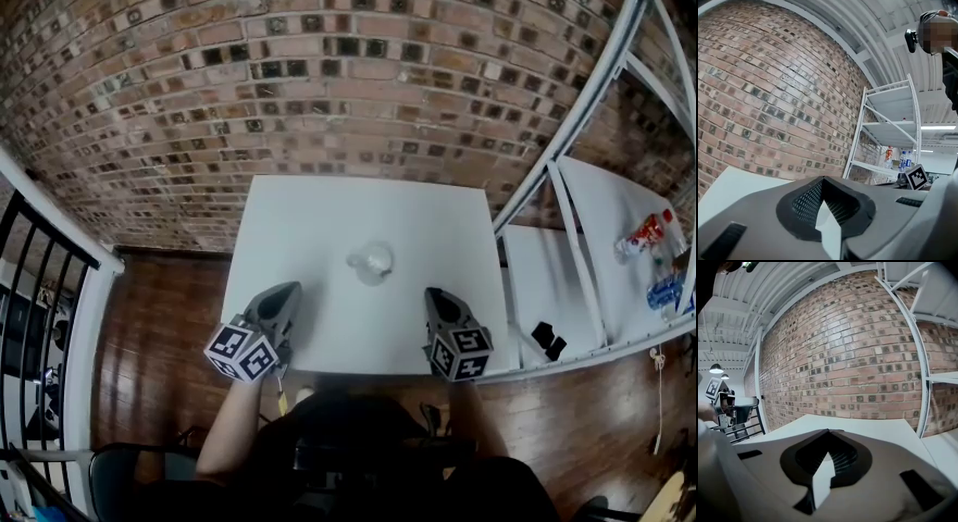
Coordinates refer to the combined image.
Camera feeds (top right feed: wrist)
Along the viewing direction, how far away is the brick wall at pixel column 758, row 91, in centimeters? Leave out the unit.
38.3
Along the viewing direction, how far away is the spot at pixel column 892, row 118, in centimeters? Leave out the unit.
124.3
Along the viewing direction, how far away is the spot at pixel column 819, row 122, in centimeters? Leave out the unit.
65.2
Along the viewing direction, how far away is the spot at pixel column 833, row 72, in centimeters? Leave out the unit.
75.8
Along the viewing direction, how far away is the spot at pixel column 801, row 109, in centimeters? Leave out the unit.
56.2
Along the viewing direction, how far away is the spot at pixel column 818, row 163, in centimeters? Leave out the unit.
64.1
